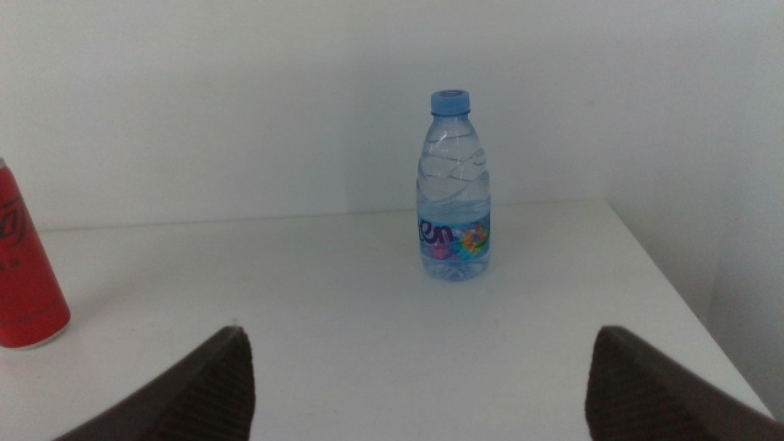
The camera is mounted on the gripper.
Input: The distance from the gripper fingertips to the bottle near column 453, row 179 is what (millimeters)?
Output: The separation between the fingertips and the bottle near column 453, row 179 measures 353 mm.
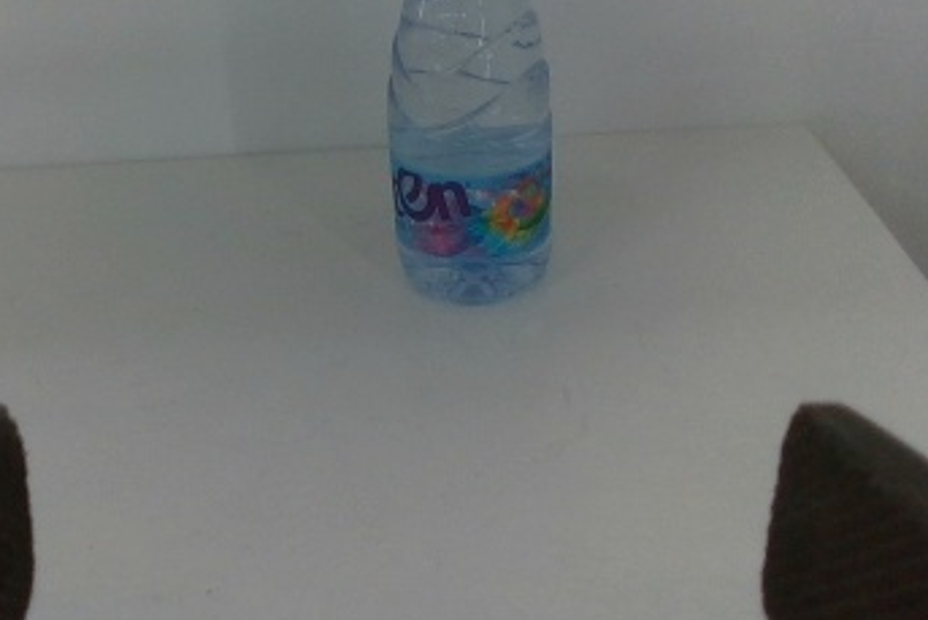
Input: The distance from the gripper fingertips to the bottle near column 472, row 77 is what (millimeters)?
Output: The separation between the fingertips and the bottle near column 472, row 77 measures 353 mm.
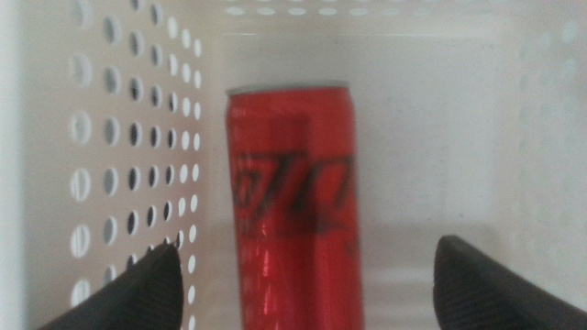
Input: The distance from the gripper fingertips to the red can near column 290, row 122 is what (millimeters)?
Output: The separation between the fingertips and the red can near column 290, row 122 measures 73 mm.
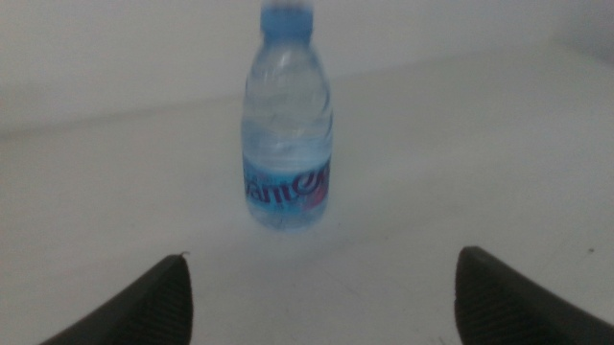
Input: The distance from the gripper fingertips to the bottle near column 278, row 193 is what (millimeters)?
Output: The separation between the fingertips and the bottle near column 278, row 193 measures 178 mm.
